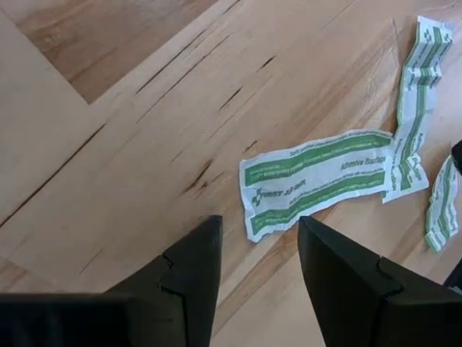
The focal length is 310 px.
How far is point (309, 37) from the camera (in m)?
0.09
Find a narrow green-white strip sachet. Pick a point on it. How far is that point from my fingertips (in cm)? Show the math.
Where the fingertips would meet: at (259, 230), depth: about 11.0 cm
Narrow green-white strip sachet: at (422, 73), depth: about 13.3 cm
Forward = object depth - fingertip depth = 13.3 - 11.0 = 2.3 cm
Right of the fingertips: about 7.2 cm
Down from the fingertips: about -6.3 cm
Straight-line distance = sqrt(forward^2 + right^2 + down^2) = sqrt(2.3^2 + 7.2^2 + (-6.3)^2) = 9.8 cm
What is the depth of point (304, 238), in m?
0.09
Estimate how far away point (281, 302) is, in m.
0.14
